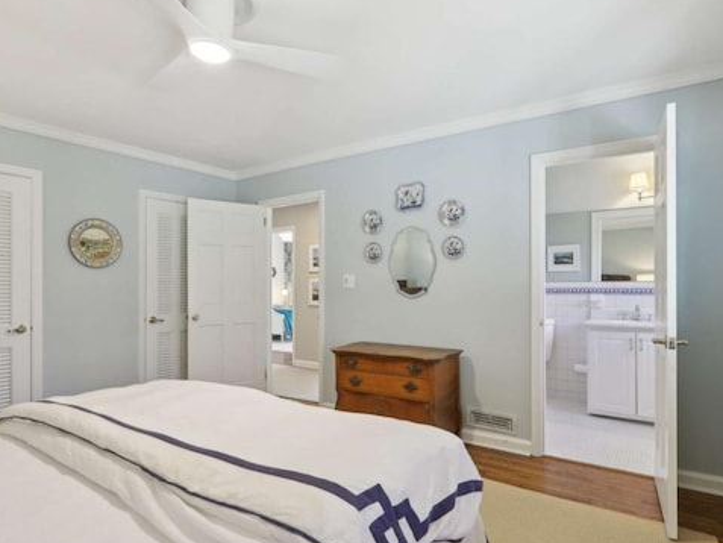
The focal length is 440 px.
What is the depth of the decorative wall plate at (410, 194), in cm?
357.8
